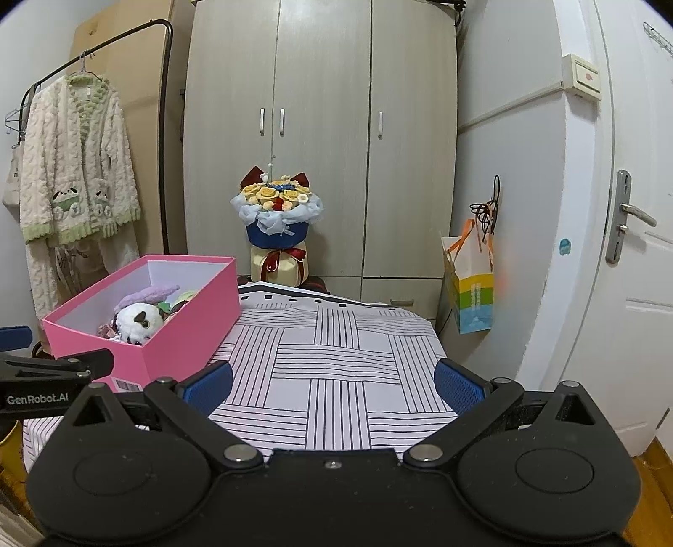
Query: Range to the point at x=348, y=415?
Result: The distance between the lens and the point at x=348, y=415 is 36.0 cm.
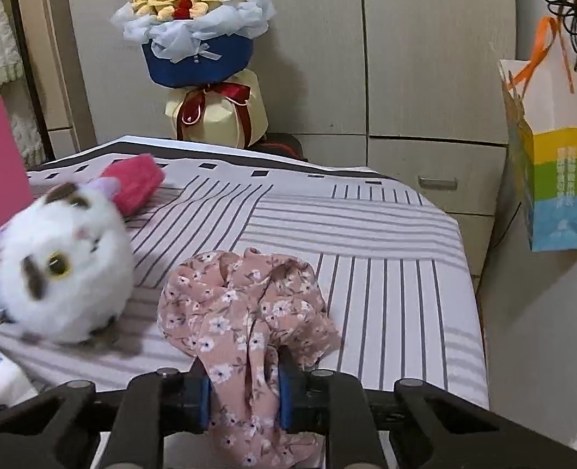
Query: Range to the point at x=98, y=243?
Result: The distance between the lens and the point at x=98, y=243 is 16.3 cm.
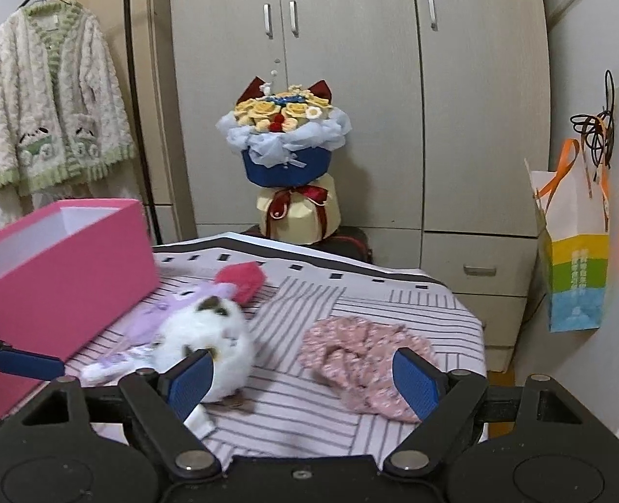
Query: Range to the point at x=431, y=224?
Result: The distance between the lens and the point at x=431, y=224 is 95.3 cm.
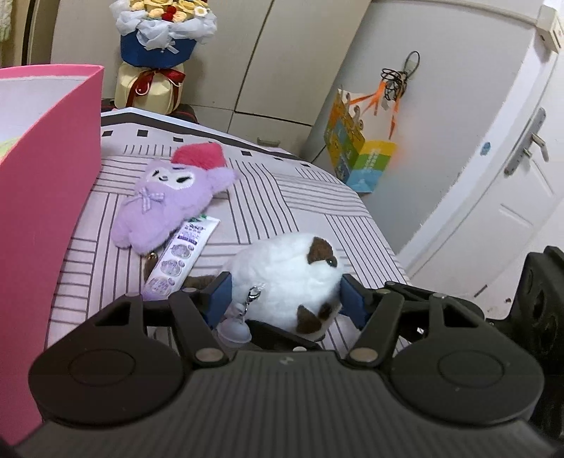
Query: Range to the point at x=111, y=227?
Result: The distance between the lens and the point at x=111, y=227 is 17.9 cm.
